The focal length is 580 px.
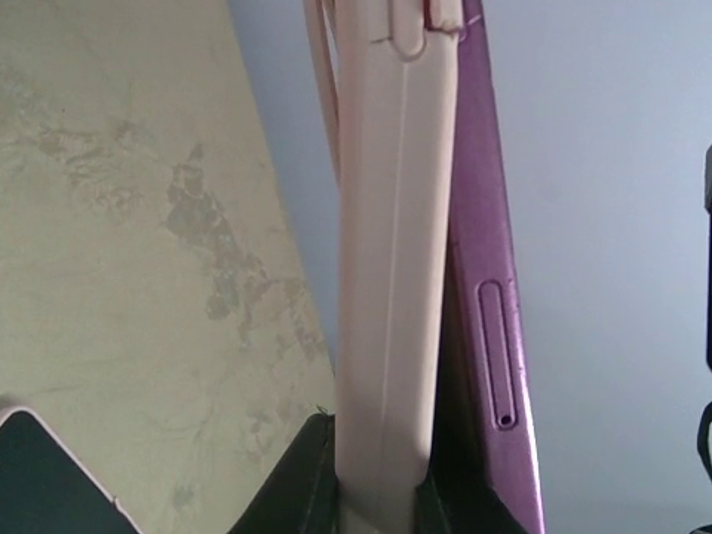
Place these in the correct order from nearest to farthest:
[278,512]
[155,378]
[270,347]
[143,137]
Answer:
1. [278,512]
2. [155,378]
3. [143,137]
4. [270,347]

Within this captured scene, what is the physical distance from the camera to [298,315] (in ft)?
2.257

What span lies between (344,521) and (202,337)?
1.473ft

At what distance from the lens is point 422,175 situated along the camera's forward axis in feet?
0.198

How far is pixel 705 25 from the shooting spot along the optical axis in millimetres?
629

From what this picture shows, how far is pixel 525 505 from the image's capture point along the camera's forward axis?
0.253 feet

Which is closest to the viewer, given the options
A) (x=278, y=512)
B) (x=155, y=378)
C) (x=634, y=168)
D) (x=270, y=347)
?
(x=278, y=512)

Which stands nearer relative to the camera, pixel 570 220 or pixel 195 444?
pixel 195 444

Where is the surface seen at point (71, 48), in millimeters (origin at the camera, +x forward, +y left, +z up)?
(423, 211, 162)

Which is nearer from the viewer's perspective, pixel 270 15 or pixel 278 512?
pixel 278 512

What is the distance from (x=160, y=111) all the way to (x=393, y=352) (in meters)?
0.504

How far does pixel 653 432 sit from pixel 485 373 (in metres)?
0.785

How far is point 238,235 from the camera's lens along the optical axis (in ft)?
1.955

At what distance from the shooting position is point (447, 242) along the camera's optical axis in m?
0.068

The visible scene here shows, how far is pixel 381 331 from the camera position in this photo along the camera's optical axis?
2.54 inches

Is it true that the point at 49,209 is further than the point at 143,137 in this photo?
No

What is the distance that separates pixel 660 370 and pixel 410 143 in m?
0.772

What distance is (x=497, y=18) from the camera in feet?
2.231

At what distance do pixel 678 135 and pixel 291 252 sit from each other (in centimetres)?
47.8

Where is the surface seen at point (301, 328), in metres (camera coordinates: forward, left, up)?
(0.688, 0.063, -0.072)

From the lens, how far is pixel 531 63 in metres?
0.682

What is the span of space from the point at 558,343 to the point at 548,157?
0.778ft

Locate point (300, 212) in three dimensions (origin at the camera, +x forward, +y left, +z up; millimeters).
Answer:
(784, 75, 74)
